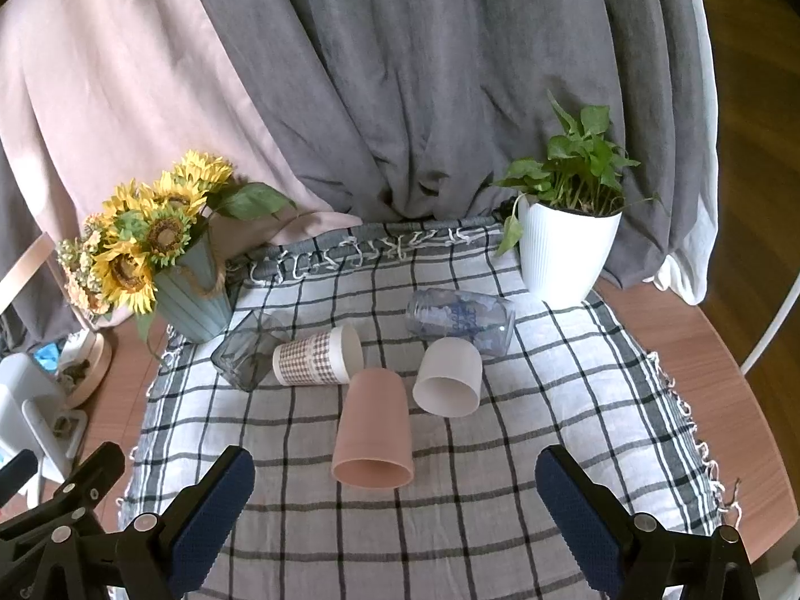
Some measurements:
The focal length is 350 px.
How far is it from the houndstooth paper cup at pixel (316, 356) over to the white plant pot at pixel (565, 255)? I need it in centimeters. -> I get 31.9 centimeters.
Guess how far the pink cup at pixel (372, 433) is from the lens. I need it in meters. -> 0.291 meters.
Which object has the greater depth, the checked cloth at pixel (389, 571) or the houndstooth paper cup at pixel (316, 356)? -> I'd go with the houndstooth paper cup.
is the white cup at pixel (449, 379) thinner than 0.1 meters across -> yep
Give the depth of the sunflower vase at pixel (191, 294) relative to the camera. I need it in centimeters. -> Roughly 42.5 centimeters.
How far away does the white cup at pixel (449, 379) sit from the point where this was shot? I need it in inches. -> The camera is 13.1 inches from the white cup at pixel (449, 379).
